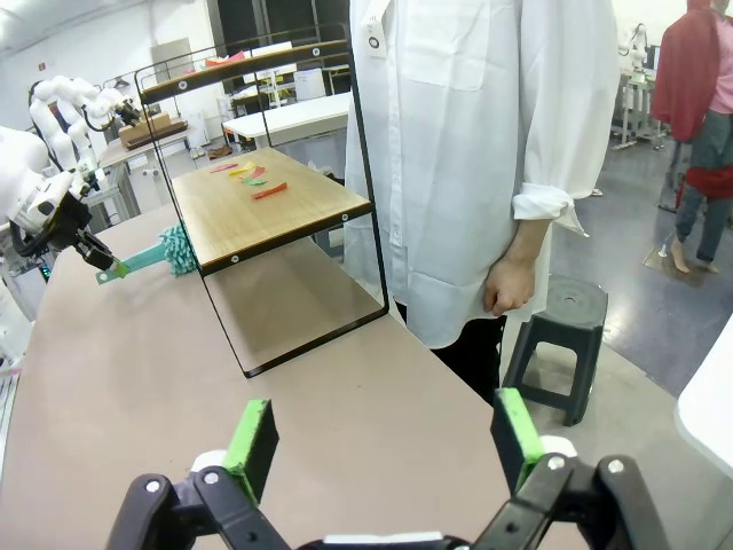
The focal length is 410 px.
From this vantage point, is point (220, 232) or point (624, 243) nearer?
point (220, 232)

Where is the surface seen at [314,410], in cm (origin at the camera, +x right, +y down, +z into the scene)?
(-5.7, 13.5, 42.9)

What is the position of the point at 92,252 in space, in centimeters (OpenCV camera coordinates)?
(-44.6, -5.3, 56.4)

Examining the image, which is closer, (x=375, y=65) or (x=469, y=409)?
(x=469, y=409)

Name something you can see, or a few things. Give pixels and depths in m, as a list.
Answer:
- black stool [561, 332]: 1.146 m

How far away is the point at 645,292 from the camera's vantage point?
5.510 ft

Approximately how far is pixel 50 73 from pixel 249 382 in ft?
19.029

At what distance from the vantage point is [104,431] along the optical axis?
0.423m

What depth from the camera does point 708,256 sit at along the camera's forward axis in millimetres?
1635

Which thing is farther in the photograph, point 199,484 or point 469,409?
point 469,409

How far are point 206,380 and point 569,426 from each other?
1190 millimetres

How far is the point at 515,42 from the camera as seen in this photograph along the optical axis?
0.448 meters

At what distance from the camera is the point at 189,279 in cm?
69.8

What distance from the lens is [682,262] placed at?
5.598 feet

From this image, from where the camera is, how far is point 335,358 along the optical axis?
495mm

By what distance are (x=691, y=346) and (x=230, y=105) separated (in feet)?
16.970

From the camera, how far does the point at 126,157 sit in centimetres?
186.1

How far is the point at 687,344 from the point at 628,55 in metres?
3.391
